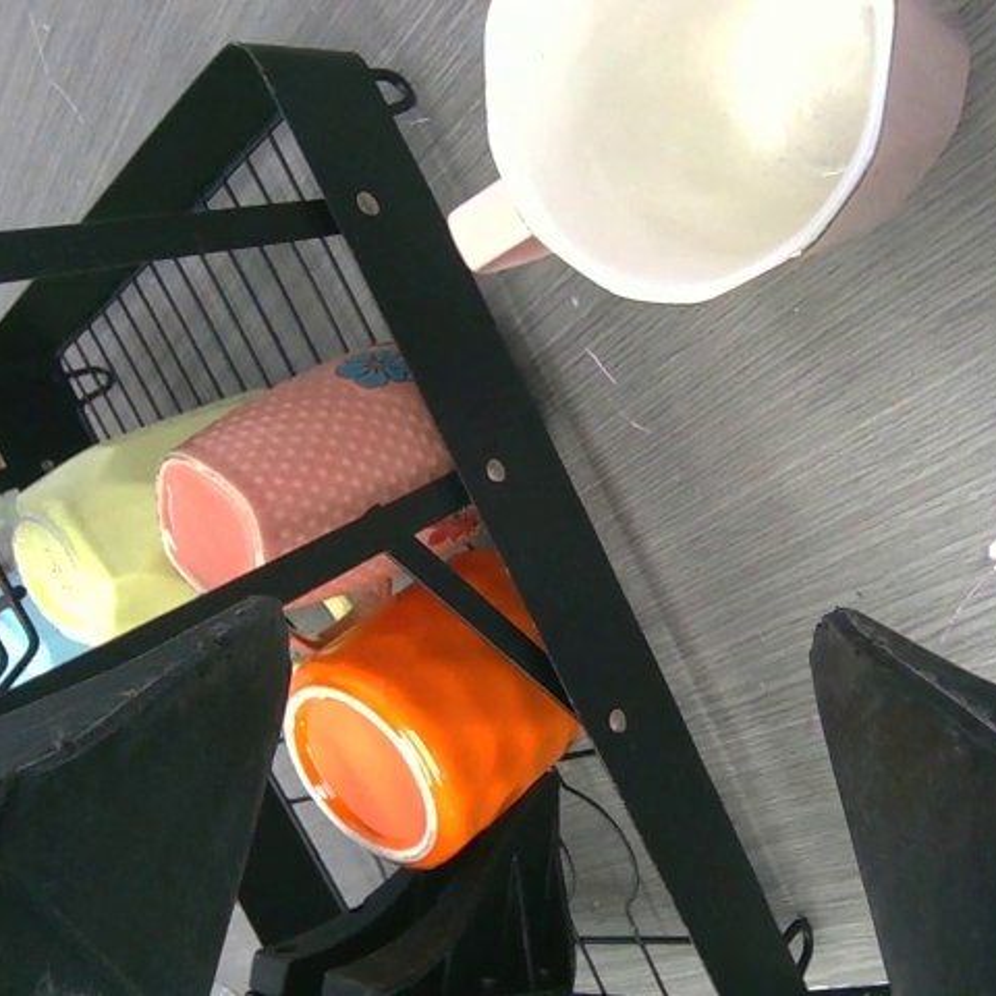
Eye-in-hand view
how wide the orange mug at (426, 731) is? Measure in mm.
Best guess: 80 mm.
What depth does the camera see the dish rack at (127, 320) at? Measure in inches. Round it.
It's 18 in away.
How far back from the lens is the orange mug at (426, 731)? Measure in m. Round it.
I'd estimate 0.28 m.
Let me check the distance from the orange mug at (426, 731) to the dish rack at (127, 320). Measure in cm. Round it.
Roughly 30 cm in a straight line.
